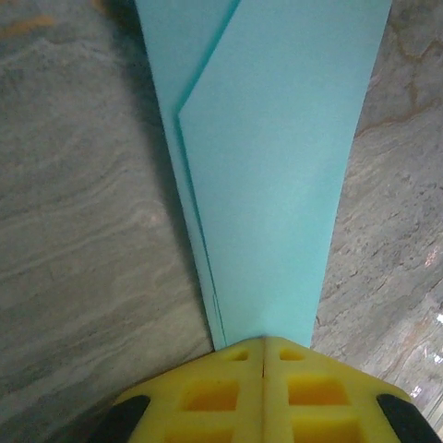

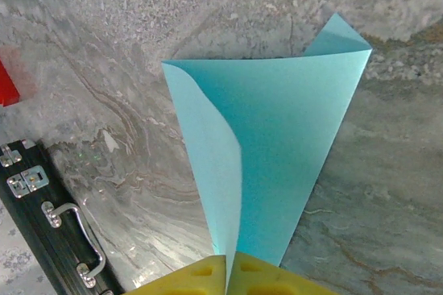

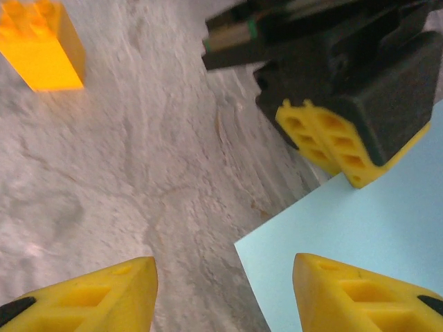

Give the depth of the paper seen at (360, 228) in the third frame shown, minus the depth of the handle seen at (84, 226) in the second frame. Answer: -28.8 cm
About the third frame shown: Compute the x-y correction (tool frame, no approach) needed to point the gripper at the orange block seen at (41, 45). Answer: 9.8 cm left / 6.9 cm up
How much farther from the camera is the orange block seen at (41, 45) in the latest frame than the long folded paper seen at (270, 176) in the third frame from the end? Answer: 6.8 cm
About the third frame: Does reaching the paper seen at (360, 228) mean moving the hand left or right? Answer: right
